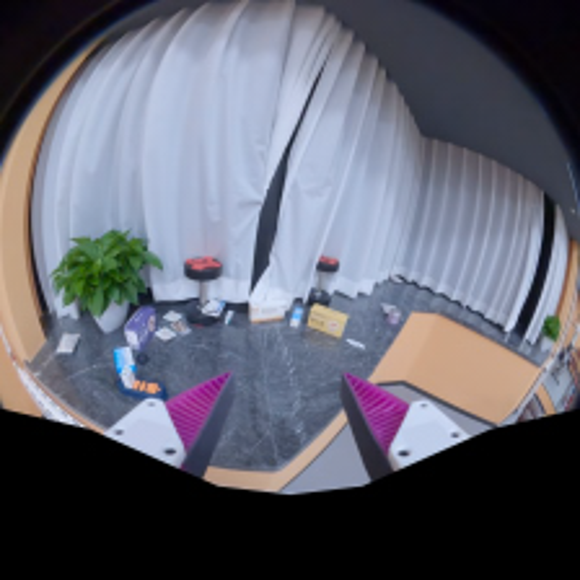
(1) Checking: how far is the spot at pixel column 343, row 438 from my camera right now?
Solution: Somewhere near 1.335 meters.
(2) Does this frame include the small box? Answer yes or no.
Solution: yes
